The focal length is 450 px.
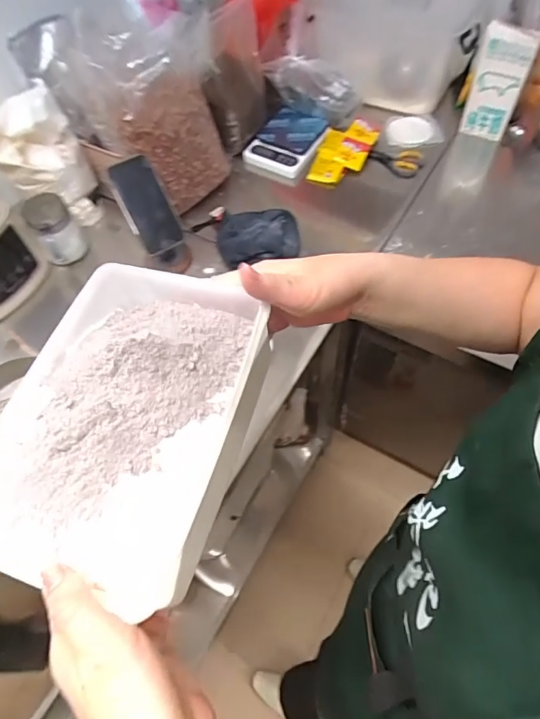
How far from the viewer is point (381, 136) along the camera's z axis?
98.7 centimetres

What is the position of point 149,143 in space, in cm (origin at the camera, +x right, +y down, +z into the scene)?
(-21.6, -38.8, 81.0)

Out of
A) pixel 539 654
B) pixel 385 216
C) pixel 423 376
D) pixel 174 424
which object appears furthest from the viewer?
pixel 385 216

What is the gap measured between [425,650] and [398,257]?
0.282 metres

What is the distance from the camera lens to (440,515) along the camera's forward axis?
33.7 centimetres

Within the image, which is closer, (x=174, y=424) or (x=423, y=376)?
(x=174, y=424)

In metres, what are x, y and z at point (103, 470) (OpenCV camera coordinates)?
(-0.095, 0.063, 0.256)

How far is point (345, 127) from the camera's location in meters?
1.028

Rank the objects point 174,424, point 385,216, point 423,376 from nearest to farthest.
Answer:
point 174,424 → point 423,376 → point 385,216

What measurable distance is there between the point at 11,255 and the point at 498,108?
39.22 inches

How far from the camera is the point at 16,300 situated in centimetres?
82.5

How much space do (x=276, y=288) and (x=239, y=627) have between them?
1219mm

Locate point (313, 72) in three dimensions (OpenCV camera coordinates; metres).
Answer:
(0.098, -0.638, 1.000)

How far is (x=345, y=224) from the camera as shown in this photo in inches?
55.76

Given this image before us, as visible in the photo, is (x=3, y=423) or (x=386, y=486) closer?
(x=3, y=423)

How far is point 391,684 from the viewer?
0.443 m

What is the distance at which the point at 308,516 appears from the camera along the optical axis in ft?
4.615

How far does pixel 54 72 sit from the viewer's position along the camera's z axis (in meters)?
0.763

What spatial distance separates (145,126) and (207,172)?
0.157m

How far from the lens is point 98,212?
950mm

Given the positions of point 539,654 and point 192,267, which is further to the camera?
point 192,267

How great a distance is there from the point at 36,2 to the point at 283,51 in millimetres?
522

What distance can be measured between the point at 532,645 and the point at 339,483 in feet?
4.157
